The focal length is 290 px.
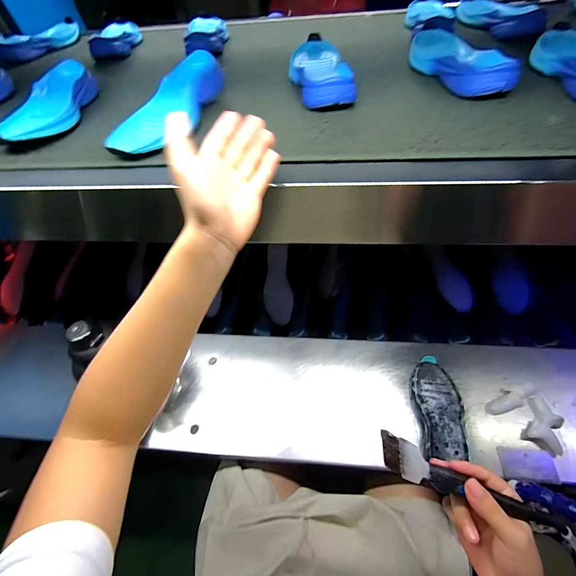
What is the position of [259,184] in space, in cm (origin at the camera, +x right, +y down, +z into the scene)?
(-2.9, -10.7, 29.6)

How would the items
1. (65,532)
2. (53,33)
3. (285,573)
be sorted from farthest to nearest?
(53,33) → (285,573) → (65,532)

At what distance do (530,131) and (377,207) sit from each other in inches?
16.96

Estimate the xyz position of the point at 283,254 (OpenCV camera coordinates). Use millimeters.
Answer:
(-12, -88, 752)

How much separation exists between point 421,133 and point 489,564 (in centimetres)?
46.7

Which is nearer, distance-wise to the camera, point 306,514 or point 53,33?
point 306,514

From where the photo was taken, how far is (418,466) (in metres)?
0.294

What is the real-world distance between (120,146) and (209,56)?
0.233 metres

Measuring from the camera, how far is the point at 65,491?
0.708 feet

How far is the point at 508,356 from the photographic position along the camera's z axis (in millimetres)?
580

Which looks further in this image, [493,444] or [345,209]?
[345,209]

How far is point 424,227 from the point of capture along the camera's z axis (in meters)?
0.753

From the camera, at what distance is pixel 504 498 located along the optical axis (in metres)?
0.290

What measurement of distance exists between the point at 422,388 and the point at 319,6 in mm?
1330

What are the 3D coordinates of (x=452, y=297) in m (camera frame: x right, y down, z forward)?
(0.391, 0.020, 0.697)

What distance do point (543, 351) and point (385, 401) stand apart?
0.322 meters

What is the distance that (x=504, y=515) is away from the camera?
0.269 m

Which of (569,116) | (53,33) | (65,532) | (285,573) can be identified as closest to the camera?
(65,532)

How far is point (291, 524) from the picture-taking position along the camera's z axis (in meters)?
0.463

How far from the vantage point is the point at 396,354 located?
2.044ft

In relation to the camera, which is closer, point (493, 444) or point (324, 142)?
point (324, 142)

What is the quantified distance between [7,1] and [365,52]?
1030mm

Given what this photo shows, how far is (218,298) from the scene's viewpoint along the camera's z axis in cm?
75.7
